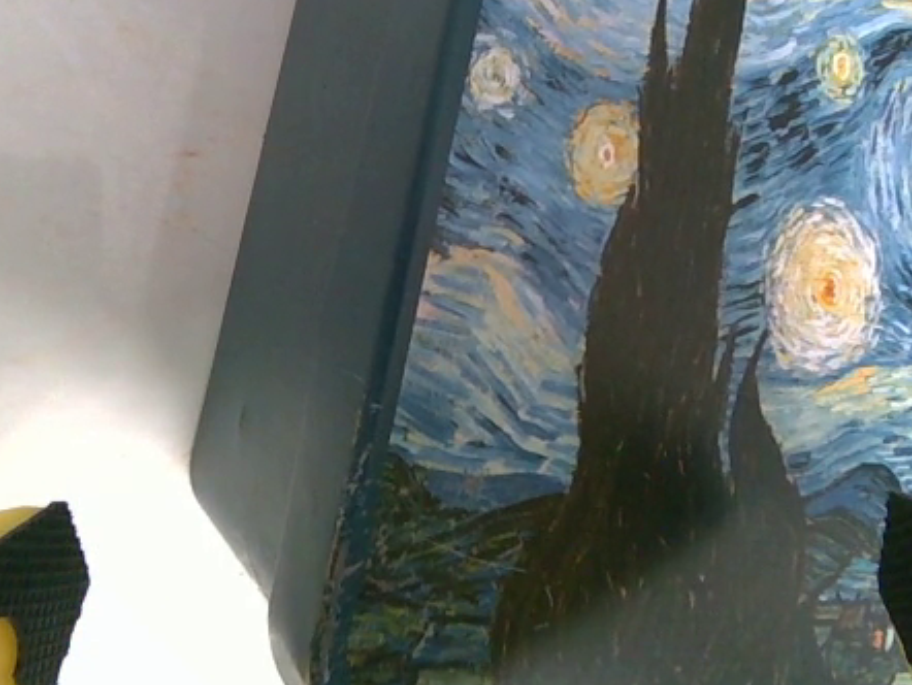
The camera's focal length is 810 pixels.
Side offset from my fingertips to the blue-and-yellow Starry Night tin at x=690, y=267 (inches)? Roughly 1.0 inches right.
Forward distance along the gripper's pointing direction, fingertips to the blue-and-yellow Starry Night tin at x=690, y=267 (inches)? Close to 0.6 inches.
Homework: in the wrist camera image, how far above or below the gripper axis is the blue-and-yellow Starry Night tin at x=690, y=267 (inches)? Shift 1.1 inches up to line up.
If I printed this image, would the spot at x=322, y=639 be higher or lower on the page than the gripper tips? The spot at x=322, y=639 is lower in the image.
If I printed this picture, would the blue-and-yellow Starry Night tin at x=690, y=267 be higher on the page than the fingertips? Yes.
